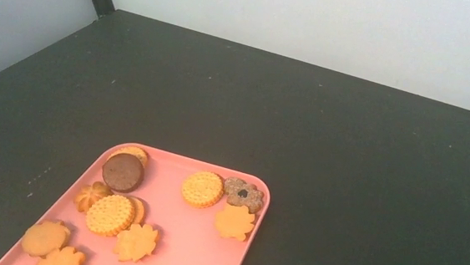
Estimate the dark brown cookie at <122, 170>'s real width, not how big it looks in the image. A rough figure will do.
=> about 5 centimeters
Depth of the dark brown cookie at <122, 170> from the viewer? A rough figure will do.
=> about 40 centimeters
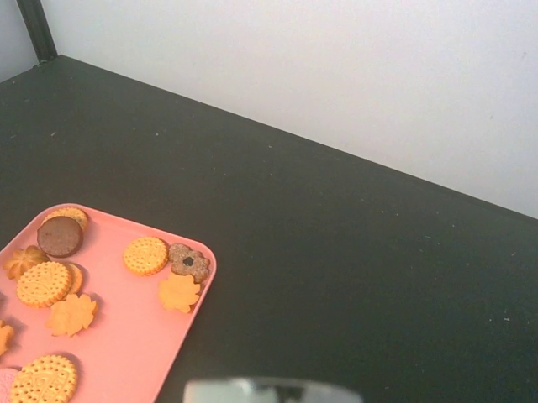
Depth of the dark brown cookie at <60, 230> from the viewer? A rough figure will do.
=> about 38 centimeters
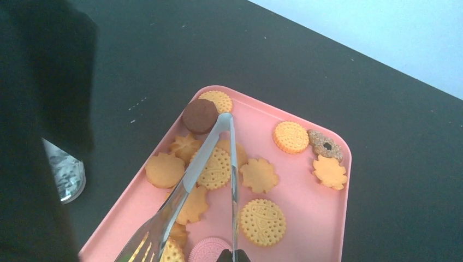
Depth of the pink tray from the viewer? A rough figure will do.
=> about 26 centimeters
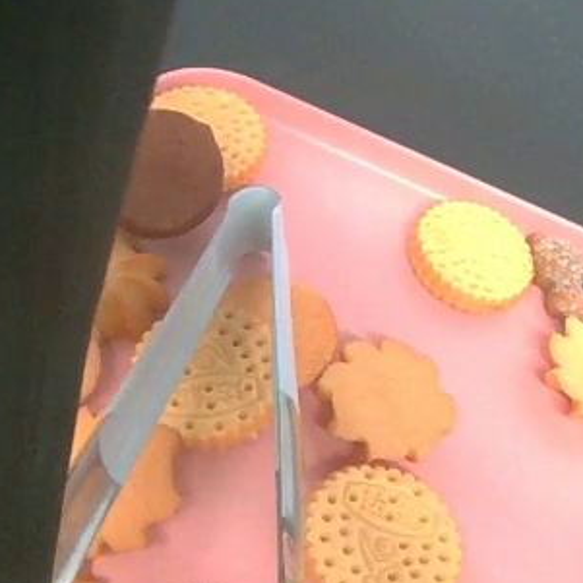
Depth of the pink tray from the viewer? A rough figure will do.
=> about 27 centimeters
